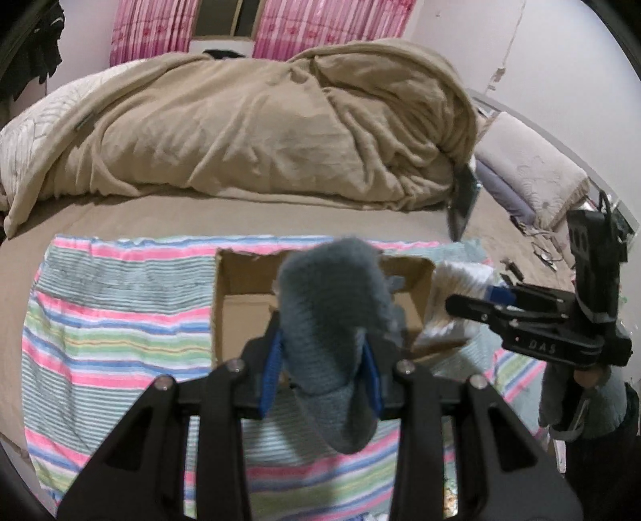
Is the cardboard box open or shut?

The cardboard box is open.

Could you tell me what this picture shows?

A black gripper holds a grey fuzzy item over an open cardboard box on a striped cloth, with a bed covered by a rumpled beige blanket and a second gripper at the right.

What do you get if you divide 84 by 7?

Dividing 84 by 7 gives 12.

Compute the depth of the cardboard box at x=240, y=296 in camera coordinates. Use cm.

The cardboard box at x=240, y=296 sits about 25.5 centimetres away.

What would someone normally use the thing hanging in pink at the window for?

It is a curtain, normally used to block light and give privacy.

